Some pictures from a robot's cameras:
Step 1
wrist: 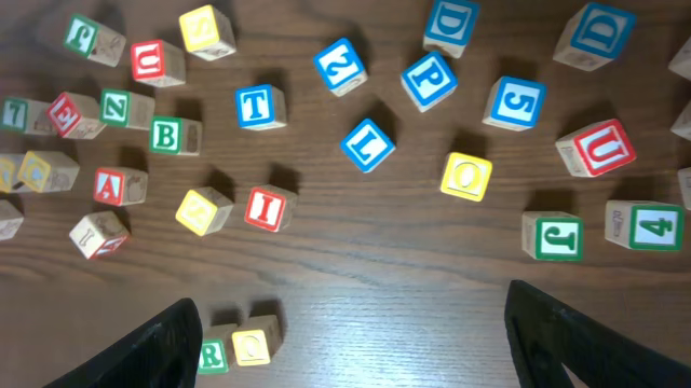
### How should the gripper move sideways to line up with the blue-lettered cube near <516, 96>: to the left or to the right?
Right

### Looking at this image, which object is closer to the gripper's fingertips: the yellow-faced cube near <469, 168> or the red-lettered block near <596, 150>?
The yellow-faced cube

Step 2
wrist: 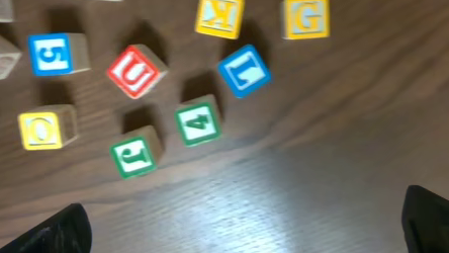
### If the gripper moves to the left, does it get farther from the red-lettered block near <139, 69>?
No

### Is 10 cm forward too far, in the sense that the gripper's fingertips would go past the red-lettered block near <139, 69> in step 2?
No

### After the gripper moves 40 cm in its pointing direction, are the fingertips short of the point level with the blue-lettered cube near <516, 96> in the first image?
No

